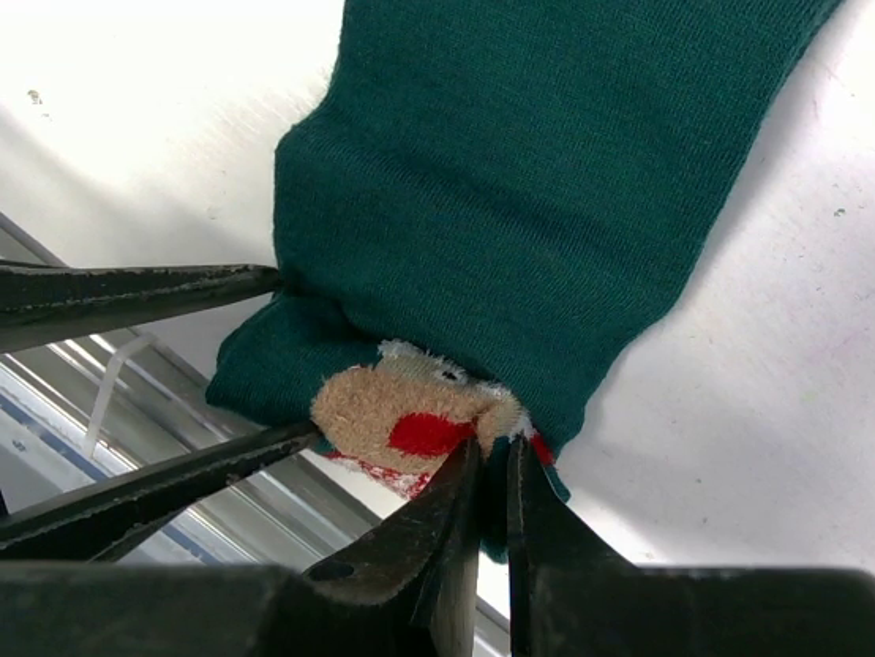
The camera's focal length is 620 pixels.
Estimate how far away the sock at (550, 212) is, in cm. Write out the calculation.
True span ≈ 8.4 cm
Endpoints: (320, 104), (686, 277)
Span in pixels = √((686 − 320)² + (277 − 104)²) = 405 px
Depth = focal length × true span / span in pixels = 620 × 8.4 / 405 = 12.9 cm
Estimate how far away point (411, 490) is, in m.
0.15
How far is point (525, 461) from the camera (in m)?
0.12
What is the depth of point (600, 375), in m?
0.14
